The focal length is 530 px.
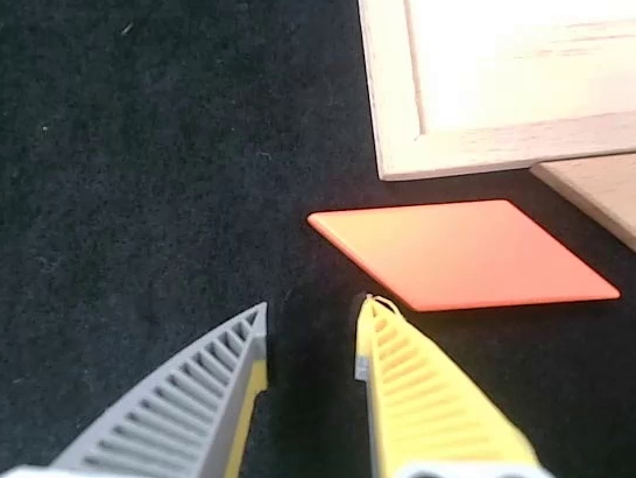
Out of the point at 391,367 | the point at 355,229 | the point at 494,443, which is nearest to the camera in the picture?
the point at 494,443

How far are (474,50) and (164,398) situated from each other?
0.368 ft

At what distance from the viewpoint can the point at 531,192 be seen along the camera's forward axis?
137 millimetres

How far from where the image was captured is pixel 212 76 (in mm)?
138

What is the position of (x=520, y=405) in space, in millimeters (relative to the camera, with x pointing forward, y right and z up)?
(132, 49, -40)

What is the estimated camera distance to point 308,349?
13.3cm

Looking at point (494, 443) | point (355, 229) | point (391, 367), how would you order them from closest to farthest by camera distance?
point (494, 443) < point (391, 367) < point (355, 229)

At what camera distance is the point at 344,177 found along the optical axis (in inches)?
5.37

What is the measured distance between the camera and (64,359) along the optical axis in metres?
0.132

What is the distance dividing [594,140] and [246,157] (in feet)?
0.283

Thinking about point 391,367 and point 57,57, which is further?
point 57,57

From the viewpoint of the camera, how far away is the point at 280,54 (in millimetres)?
139

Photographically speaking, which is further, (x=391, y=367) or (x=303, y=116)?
(x=303, y=116)

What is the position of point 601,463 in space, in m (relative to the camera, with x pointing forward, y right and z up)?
(0.131, 0.068, -0.054)

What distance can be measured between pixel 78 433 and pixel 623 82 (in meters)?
0.164

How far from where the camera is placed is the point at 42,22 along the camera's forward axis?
14.0cm

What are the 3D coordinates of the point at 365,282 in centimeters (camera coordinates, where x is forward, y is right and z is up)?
(13.5, 1.2, -1.1)

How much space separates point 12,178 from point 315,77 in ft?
0.274

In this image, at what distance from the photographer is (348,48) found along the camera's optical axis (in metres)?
0.140

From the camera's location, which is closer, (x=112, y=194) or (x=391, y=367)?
(x=391, y=367)

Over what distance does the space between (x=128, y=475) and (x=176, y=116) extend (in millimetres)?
90

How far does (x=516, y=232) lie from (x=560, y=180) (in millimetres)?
18

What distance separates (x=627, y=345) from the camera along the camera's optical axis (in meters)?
0.134
